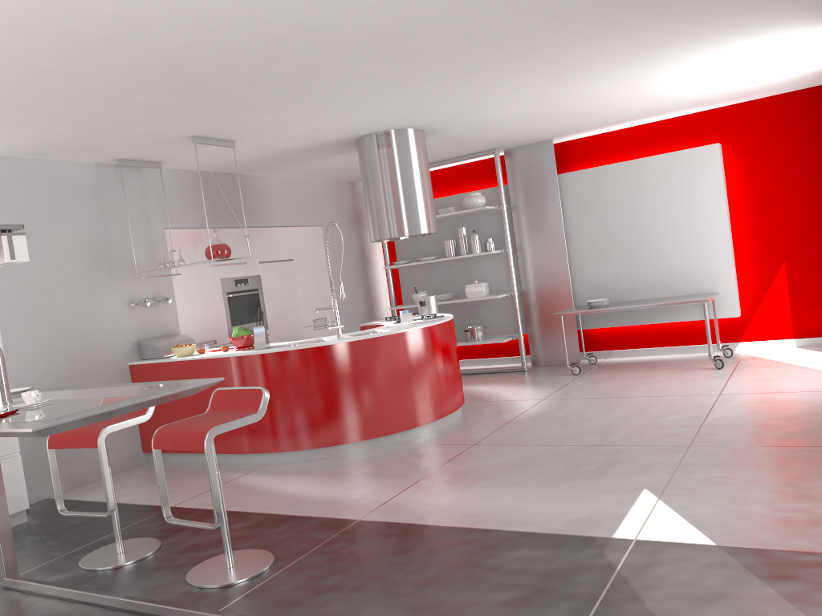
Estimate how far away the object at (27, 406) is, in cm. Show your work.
Endpoints: (12, 404), (50, 403)
Real size ≈ 14.6 cm
Apparent size = √((50 - 12)² + (404 - 403)²) = 38 px
Focal length ≈ 710 px
Depth = focal length × real size / apparent size = 710 × 14.6 / 38 = 272.8 cm
